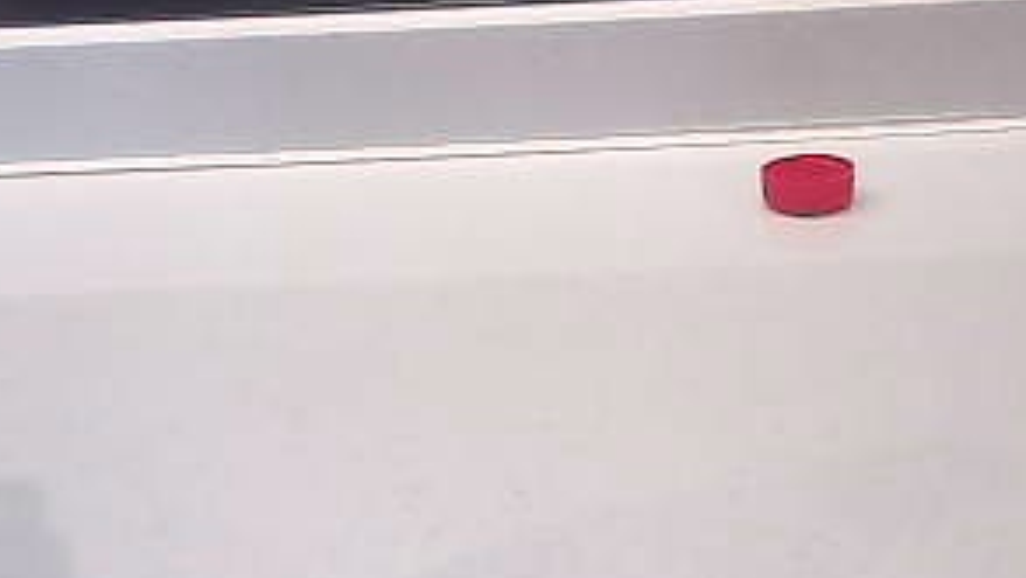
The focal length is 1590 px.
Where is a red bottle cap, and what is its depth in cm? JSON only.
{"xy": [810, 187], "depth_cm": 56.0}
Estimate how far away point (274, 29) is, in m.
0.630
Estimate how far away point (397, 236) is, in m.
0.559
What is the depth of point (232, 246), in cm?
56.1
